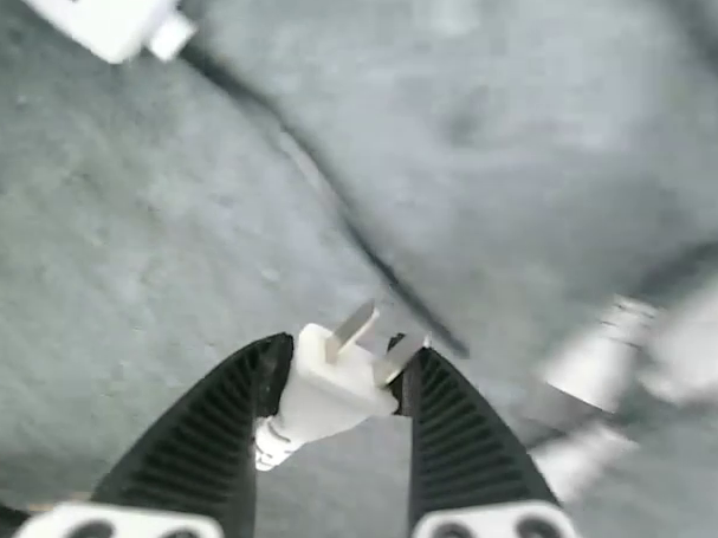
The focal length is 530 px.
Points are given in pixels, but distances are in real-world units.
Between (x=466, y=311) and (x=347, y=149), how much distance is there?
0.068 m

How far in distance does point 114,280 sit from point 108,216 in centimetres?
2.2

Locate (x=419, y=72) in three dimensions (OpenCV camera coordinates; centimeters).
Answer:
(1.7, -5.5, 15.0)

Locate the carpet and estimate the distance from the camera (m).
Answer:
(509, 123), 0.156 m

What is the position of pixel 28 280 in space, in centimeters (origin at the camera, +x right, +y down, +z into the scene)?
(-10.6, 0.4, 17.3)

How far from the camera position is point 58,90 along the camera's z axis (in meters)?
0.150

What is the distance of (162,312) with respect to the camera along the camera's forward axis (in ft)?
0.585

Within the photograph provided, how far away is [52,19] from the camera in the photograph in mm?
126

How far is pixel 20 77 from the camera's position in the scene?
148 millimetres

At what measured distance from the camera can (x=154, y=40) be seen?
0.137m

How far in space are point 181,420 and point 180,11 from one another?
108 mm

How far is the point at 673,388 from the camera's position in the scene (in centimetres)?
17.1

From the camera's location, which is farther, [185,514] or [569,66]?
[569,66]

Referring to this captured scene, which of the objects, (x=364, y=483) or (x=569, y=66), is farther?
(x=364, y=483)

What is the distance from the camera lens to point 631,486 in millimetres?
211

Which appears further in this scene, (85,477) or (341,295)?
(85,477)

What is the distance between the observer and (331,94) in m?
0.152

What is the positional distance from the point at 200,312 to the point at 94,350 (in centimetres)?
4.0

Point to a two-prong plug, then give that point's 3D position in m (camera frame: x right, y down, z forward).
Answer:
(321, 389), at (-0.008, 0.025, 0.110)
